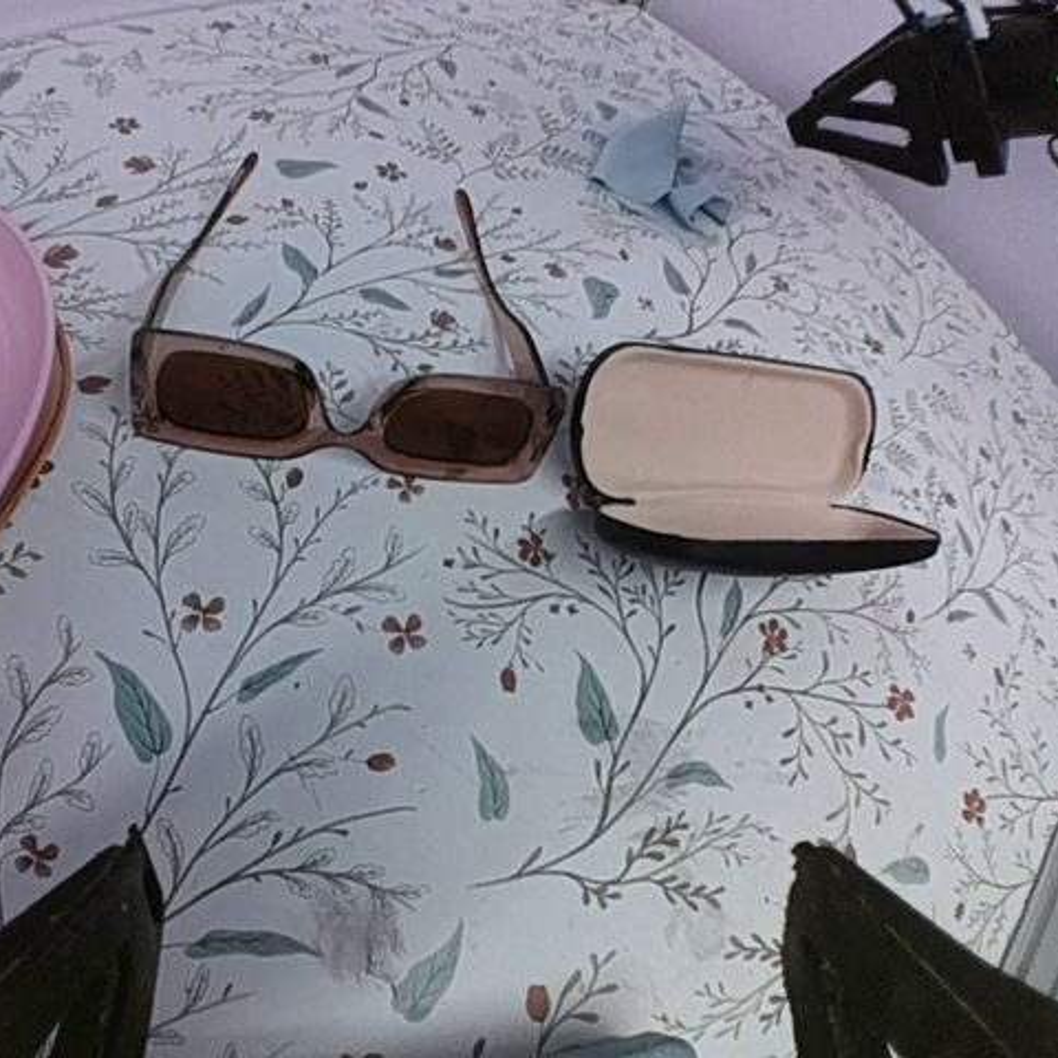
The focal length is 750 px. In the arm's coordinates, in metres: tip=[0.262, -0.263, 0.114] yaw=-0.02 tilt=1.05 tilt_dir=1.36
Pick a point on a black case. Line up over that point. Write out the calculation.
Black case: at (717, 461)
Where the gripper would land: (344, 921)
Gap right in the picture: about 0.135 m
Gap up in the picture: about 0.172 m
Picture right, in the arm's axes = (cos(yaw), sin(yaw)) = (cos(-0.02), sin(-0.02)) = (1.000, -0.020)
Picture up, in the arm's axes = (-sin(yaw), cos(yaw)) = (0.020, 1.000)
Move = gap right * picture right + gap up * picture up = 0.135 * (1.000, -0.020) + 0.172 * (0.020, 1.000) = (0.138, 0.169) m
Target = tip + move = (0.262, -0.263) + (0.138, 0.169) = (0.400, -0.094) m
Distance to move = sqrt(0.138^2 + 0.169^2) = 0.218 m
Lined up before moving (within 0.02 m)? 0.218 >= 0.02, so no
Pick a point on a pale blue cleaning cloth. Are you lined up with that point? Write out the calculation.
Pale blue cleaning cloth: at (642, 166)
Where the gripper would land: (344, 921)
Gap right in the picture: about 0.139 m
Gap up in the picture: about 0.397 m
Picture right, in the arm's axes = (cos(yaw), sin(yaw)) = (cos(-0.02), sin(-0.02)) = (1.000, -0.020)
Picture up, in the arm's axes = (-sin(yaw), cos(yaw)) = (0.020, 1.000)
Move = gap right * picture right + gap up * picture up = 0.139 * (1.000, -0.020) + 0.397 * (0.020, 1.000) = (0.147, 0.394) m
Target = tip + move = (0.262, -0.263) + (0.147, 0.394) = (0.409, 0.131) m
Distance to move = sqrt(0.147^2 + 0.394^2) = 0.421 m
Lined up (within 0.02 m)? 0.421 >= 0.02, so no
